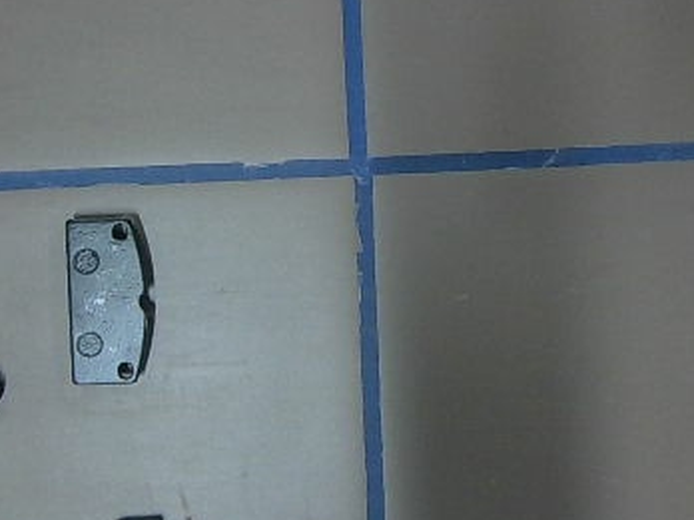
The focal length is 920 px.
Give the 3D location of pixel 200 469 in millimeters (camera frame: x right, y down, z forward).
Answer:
(-80, 115, 521)

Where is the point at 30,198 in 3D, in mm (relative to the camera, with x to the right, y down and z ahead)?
(-170, -34, 503)

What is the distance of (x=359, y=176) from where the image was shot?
49.8cm

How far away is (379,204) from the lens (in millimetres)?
500

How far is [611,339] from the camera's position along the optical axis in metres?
0.507

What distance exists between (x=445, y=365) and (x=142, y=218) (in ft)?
0.603

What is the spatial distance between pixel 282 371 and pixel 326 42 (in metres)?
0.181

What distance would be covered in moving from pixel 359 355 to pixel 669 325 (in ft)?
0.560

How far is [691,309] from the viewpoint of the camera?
1.655 ft

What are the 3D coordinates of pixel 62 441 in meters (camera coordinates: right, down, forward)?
(-0.156, 0.099, 0.520)

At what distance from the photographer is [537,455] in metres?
0.517

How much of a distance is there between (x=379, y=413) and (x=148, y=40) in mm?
238

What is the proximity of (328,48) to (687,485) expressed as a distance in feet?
1.024

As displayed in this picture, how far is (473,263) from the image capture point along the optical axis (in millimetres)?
503

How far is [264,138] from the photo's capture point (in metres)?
0.496

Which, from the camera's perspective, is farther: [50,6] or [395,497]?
[395,497]

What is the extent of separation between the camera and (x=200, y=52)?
0.491 metres

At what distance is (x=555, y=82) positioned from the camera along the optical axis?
1.606 ft

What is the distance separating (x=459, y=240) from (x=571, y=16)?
0.135 meters
